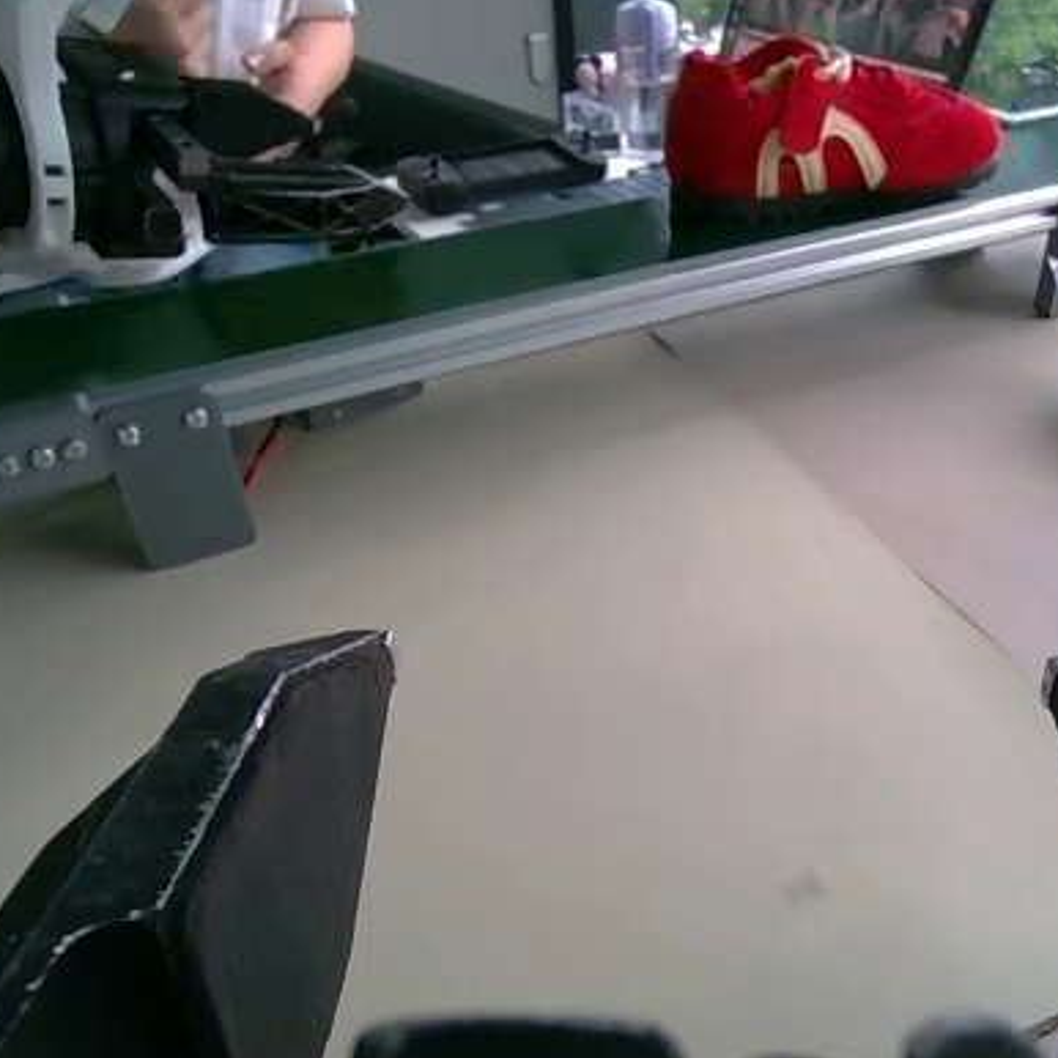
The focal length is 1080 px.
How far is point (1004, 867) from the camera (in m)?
0.299
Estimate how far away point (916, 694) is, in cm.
35.6
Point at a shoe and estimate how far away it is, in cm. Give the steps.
Position in the image: (798, 130)
Edges: (667, 141), (980, 104)
Apparent span = sqrt((980 - 667)^2 + (141 - 104)^2) = 315 px
Actual span: about 15.8 cm
Distance = focal length * actual span / apparent span = 1080 * 15.8 / 315 = 54.2 cm
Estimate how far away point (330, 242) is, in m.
0.484
